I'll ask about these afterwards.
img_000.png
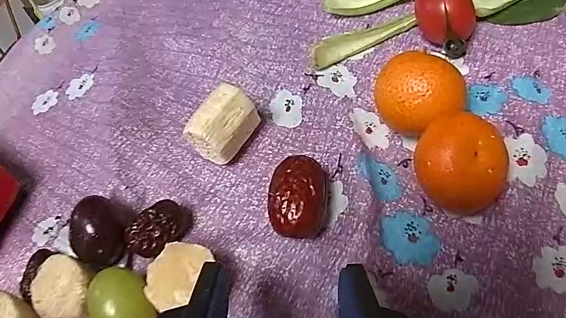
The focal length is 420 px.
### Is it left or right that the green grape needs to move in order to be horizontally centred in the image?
right

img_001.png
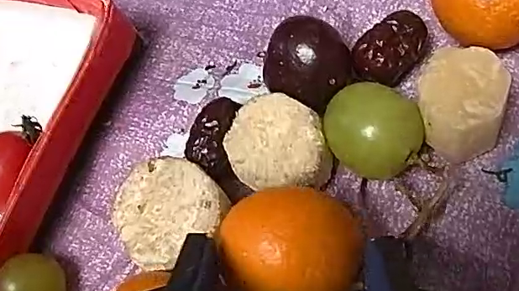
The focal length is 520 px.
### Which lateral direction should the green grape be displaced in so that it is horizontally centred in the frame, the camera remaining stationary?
left

